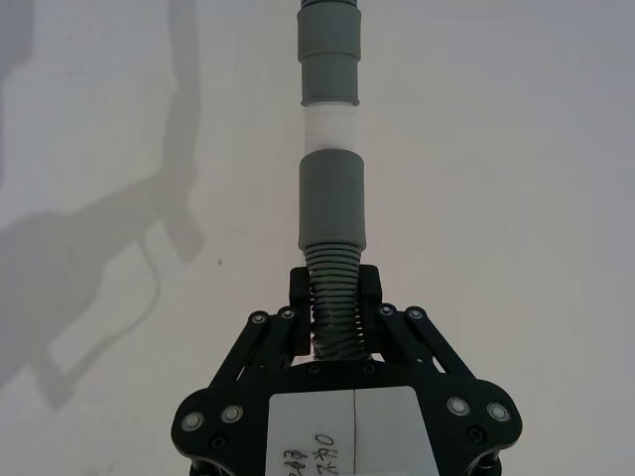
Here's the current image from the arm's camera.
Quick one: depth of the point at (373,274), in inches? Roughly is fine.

Around 7in.

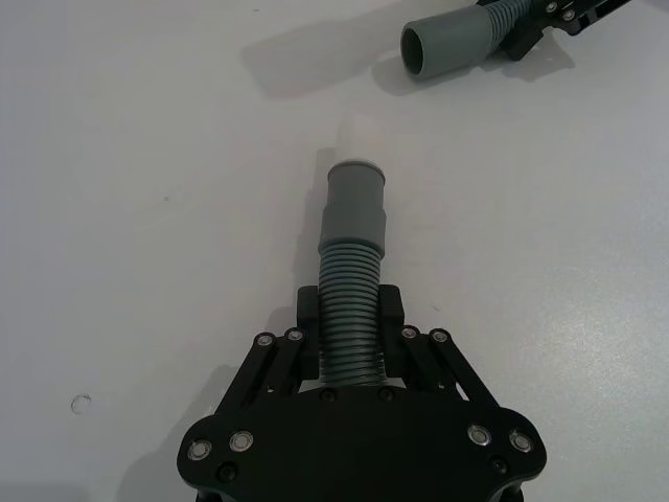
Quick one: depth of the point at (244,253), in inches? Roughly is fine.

Around 7in.

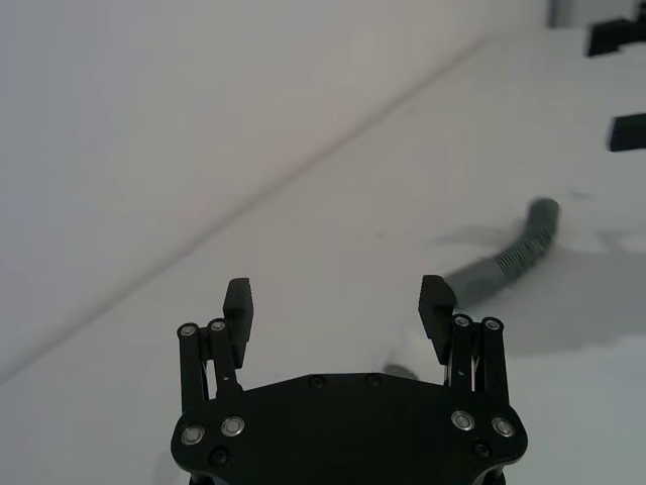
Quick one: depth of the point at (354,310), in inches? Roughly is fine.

Around 13in.

